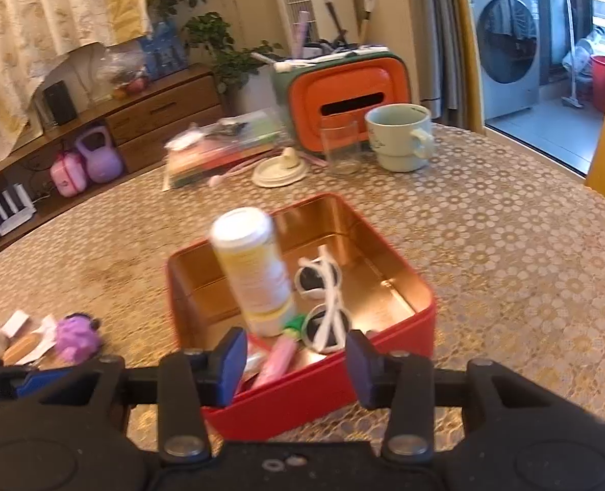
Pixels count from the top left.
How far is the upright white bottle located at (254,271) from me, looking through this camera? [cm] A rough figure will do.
27 cm
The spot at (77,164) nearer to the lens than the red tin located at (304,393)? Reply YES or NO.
NO
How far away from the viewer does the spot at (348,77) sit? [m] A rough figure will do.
0.49 m
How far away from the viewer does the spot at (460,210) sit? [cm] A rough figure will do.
40 cm
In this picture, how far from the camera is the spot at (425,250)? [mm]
368 mm
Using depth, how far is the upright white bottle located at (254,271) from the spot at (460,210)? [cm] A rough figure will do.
26 cm
